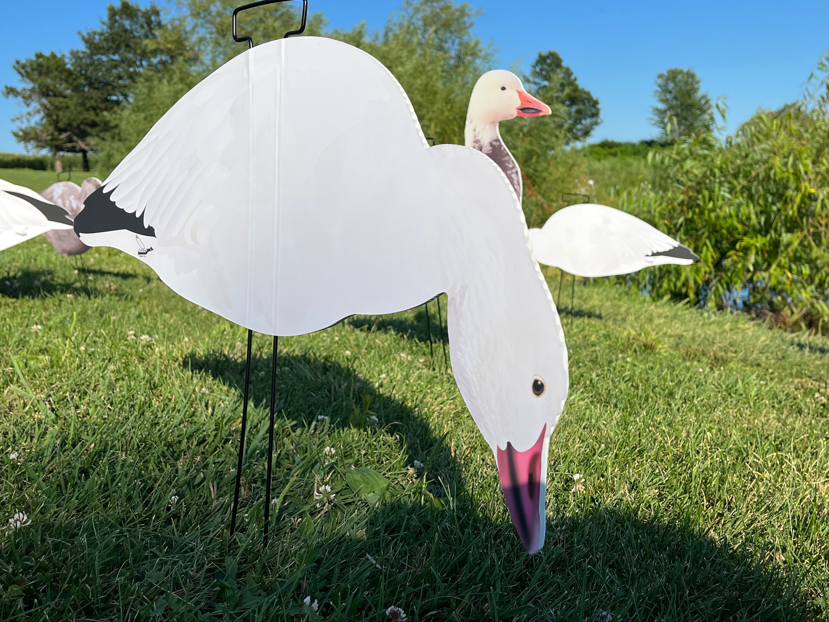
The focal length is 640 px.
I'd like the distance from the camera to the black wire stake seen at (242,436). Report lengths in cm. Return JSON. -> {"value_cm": 77.2}
